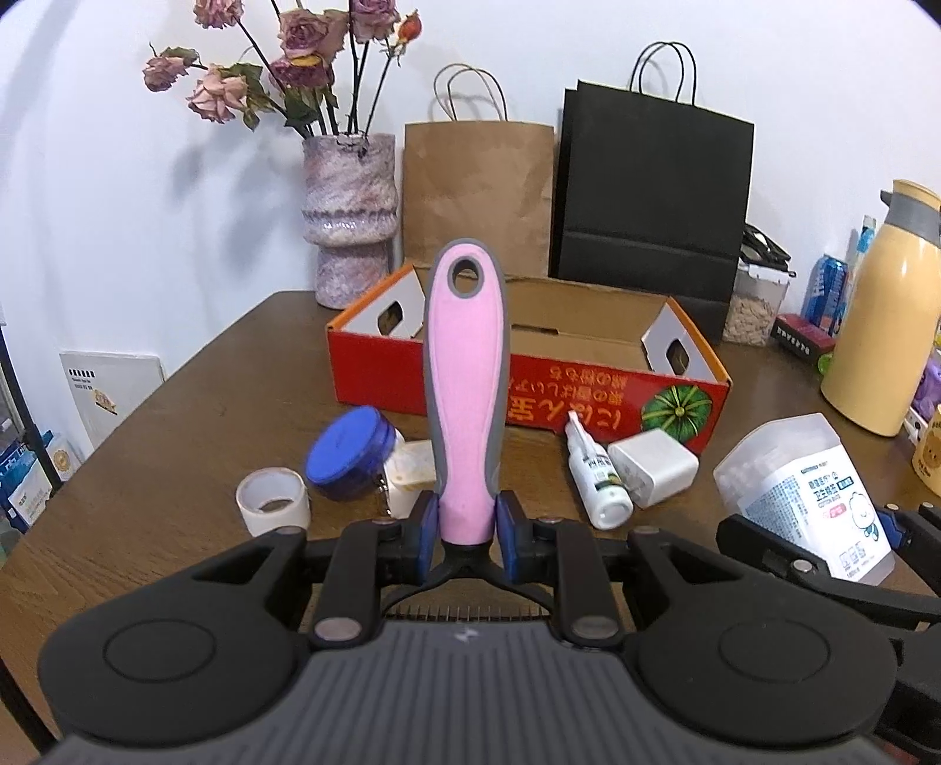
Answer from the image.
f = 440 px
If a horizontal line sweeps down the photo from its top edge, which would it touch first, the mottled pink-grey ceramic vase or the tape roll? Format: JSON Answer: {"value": "the mottled pink-grey ceramic vase"}
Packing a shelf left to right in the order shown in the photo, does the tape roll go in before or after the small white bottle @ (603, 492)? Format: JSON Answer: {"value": "before"}
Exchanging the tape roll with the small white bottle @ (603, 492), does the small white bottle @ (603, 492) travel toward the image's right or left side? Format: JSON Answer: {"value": "left"}
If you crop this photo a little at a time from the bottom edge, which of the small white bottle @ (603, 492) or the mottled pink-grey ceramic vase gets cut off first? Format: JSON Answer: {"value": "the small white bottle"}
